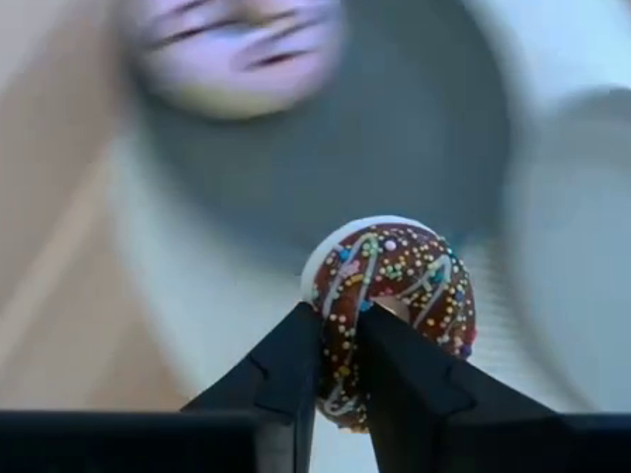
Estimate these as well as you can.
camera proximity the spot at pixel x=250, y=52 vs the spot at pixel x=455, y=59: the spot at pixel x=250, y=52
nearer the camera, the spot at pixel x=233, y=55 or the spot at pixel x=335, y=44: the spot at pixel x=233, y=55
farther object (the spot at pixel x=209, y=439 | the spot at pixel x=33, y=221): the spot at pixel x=33, y=221
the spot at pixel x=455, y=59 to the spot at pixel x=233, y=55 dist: 13.1 cm
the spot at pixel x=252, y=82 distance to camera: 19.2 cm
